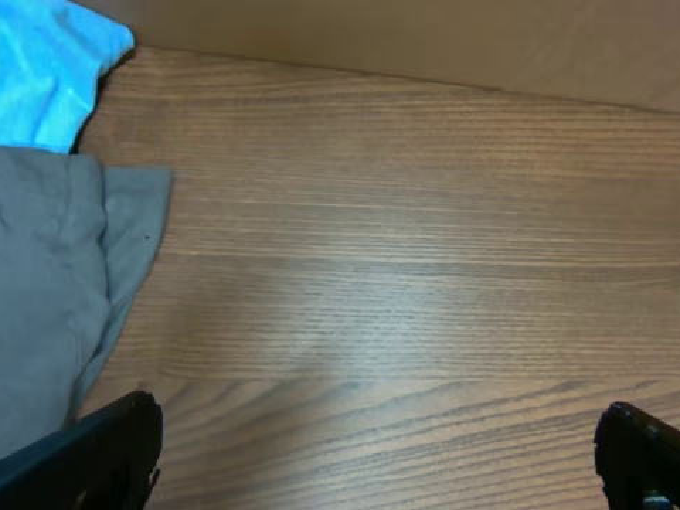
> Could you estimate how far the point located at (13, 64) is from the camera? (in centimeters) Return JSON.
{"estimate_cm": 33.0}
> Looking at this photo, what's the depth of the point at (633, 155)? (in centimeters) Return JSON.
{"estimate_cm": 41.6}
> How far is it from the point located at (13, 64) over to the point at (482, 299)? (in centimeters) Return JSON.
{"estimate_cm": 37.7}
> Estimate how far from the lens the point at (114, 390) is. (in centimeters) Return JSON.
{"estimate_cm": 32.7}
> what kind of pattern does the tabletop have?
streaky wood grain
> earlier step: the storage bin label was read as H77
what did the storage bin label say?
H77
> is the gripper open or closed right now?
it's open, with its two fingers wide apart.
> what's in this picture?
a brown wooden surface with grey and bright blue fabric at the left, a plain brown panel along the top, and two black gripper fingers at the bottom corners.
